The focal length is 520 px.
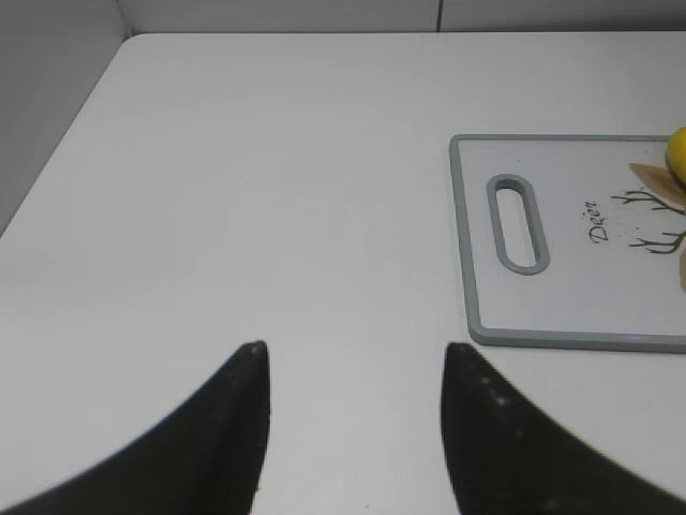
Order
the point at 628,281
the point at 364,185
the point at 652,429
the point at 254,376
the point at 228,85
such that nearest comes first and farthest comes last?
the point at 254,376
the point at 652,429
the point at 628,281
the point at 364,185
the point at 228,85

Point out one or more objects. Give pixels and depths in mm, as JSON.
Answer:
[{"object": "cutting board", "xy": [472, 269], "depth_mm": 411}]

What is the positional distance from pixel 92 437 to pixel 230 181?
243mm

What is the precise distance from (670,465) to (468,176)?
26.4 cm

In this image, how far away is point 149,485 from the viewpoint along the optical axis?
0.07 metres

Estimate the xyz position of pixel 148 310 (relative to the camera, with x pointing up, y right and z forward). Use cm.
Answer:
(-5.3, -15.1, 40.4)

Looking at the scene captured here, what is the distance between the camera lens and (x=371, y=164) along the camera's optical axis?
502mm

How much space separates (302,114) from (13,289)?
30.9cm

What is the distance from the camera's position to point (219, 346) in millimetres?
382

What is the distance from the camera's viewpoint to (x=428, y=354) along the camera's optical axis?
0.37 m

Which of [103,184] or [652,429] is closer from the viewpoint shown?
[652,429]

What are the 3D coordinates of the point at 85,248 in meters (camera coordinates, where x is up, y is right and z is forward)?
(-0.006, -0.219, 0.446)

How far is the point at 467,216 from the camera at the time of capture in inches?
17.65

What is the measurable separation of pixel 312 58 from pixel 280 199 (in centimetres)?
23.3

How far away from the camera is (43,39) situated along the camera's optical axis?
510 millimetres

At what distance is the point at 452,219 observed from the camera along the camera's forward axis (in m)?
0.45

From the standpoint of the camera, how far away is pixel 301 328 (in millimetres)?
389
